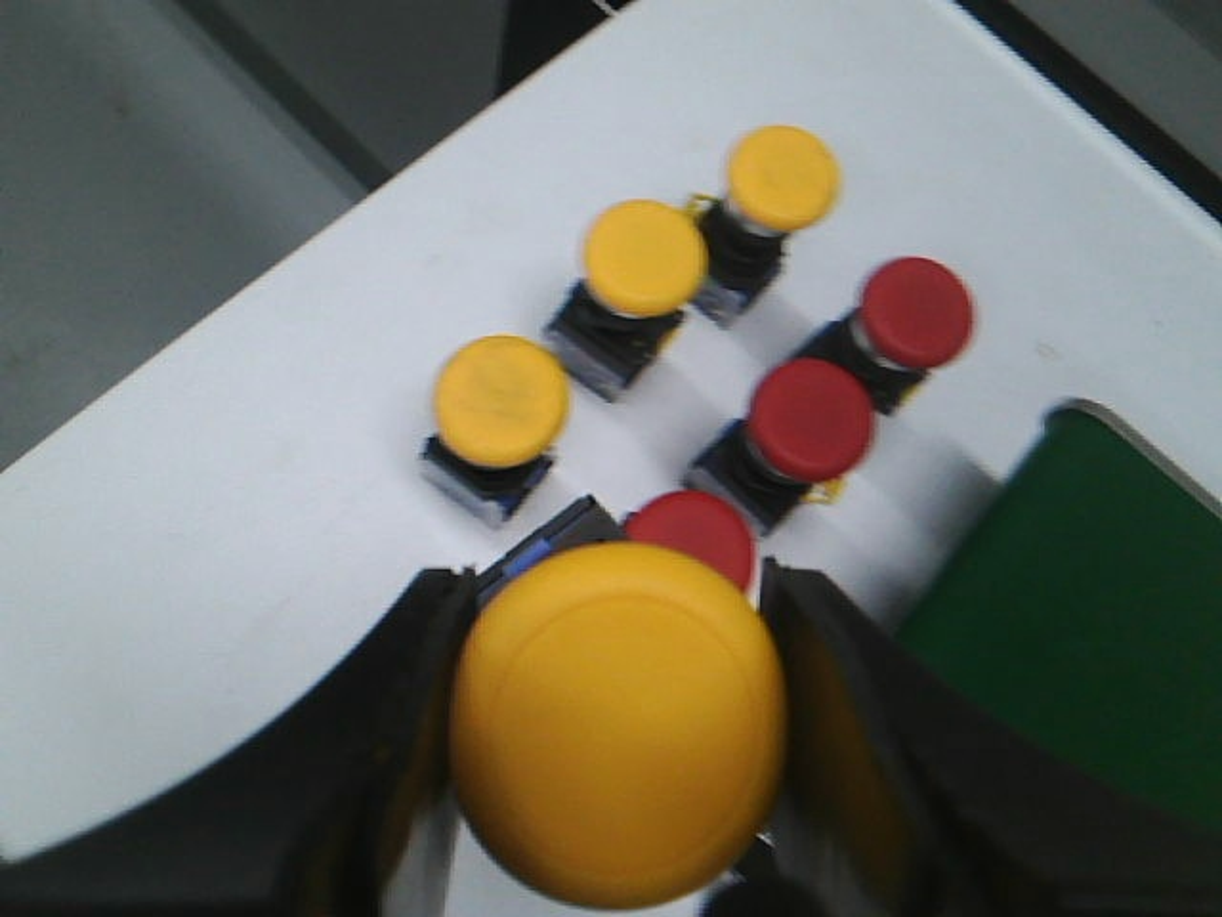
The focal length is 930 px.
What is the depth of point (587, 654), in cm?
10.4
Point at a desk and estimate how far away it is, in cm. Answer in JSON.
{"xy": [230, 480], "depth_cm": 30.7}
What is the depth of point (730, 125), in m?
0.390
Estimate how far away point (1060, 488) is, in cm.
28.2
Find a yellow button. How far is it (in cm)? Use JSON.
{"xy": [615, 725], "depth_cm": 10.1}
